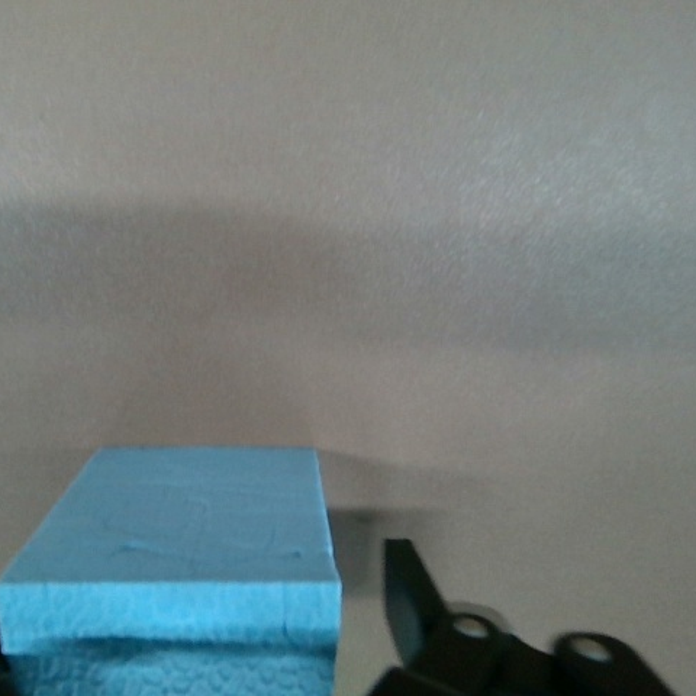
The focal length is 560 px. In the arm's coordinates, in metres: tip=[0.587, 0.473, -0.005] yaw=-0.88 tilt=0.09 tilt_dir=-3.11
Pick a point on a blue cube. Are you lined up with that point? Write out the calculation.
Blue cube: pixel (180, 558)
Where the gripper would land: (230, 554)
Offset right in the picture ≈ -0.002 m
Offset up in the picture ≈ 0.033 m
Picture right, in the arm's axes = (cos(yaw), sin(yaw)) = (cos(-0.88), sin(-0.88)) = (0.637, -0.771)
Picture up, in the arm's axes = (-sin(yaw), cos(yaw)) = (0.771, 0.637)
Move = offset right · picture right + offset up · picture up = -0.002 · (0.637, -0.771) + 0.033 · (0.771, 0.637) = (0.024, 0.023) m
Target = tip + move = (0.587, 0.473) + (0.024, 0.023) = (0.611, 0.496) m
Distance to move = √(0.024² + 0.023²) = 0.033 m
Lined up (within 0.02 m)? 0.033 ≥ 0.02, so no
